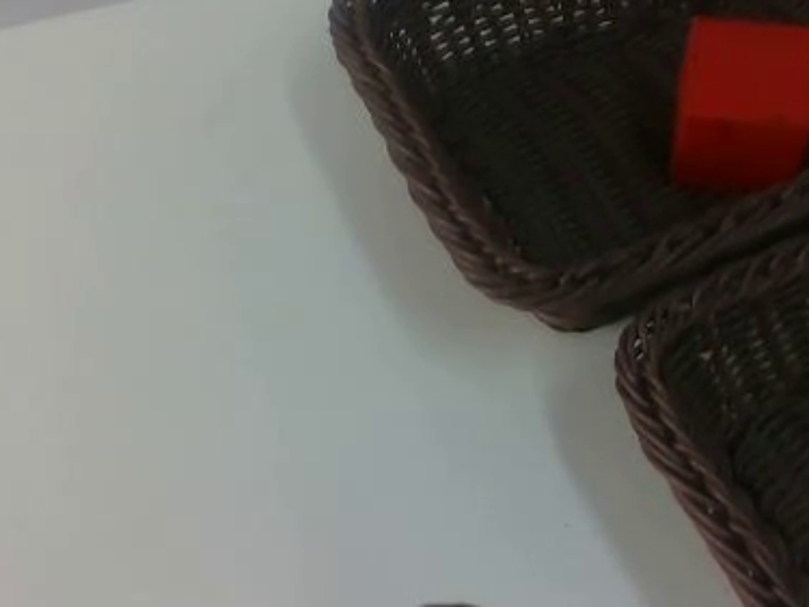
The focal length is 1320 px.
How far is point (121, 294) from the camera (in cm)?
55.2
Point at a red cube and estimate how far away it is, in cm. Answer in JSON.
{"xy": [749, 81], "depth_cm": 51.5}
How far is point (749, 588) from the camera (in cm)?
40.6
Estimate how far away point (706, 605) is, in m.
0.468
